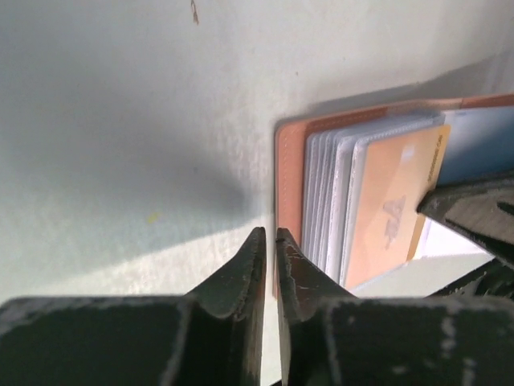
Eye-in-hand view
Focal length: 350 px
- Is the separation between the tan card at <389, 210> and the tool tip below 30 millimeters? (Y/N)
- N
